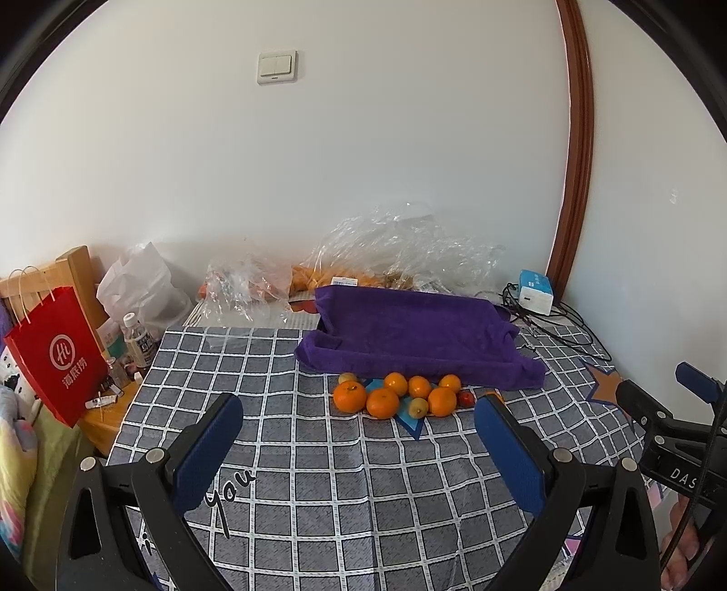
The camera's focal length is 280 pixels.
Quick one: is the fruits located at (392, 398) under 9.8 cm wide? (yes/no)
yes
Camera-to-fruits located at (392, 398) range?
33.2 cm
